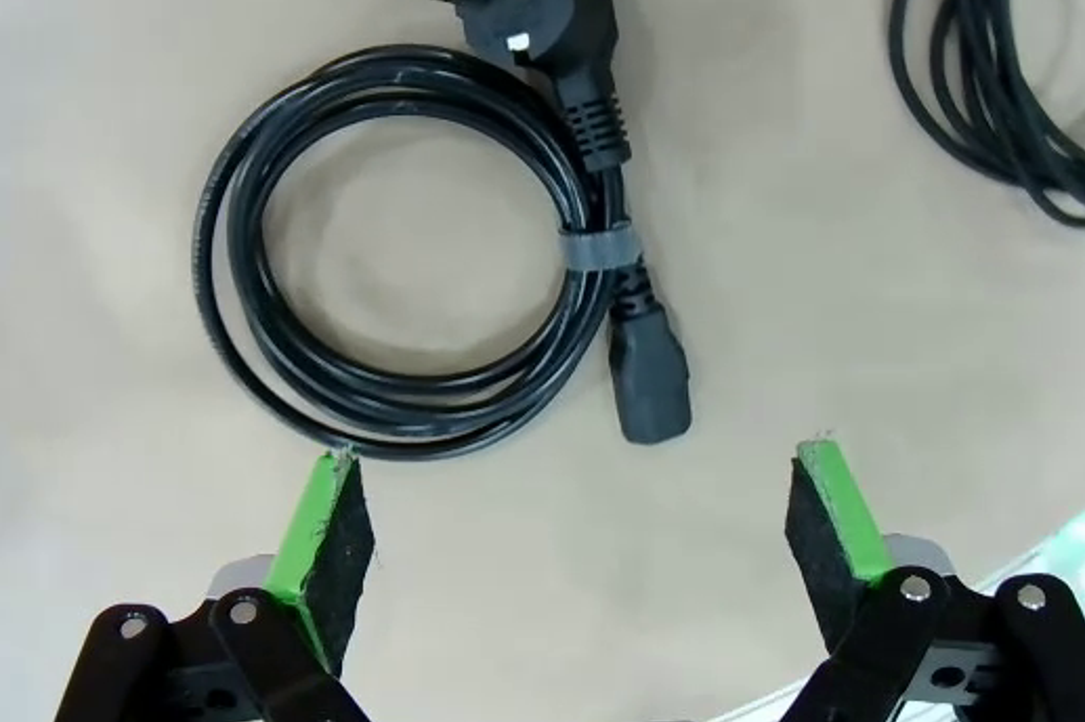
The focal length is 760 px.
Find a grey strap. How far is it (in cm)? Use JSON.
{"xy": [611, 248], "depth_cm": 20.6}
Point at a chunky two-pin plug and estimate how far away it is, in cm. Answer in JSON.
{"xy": [532, 1], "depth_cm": 17.2}
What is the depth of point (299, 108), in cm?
19.9
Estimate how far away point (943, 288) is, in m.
0.240
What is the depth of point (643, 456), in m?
0.253
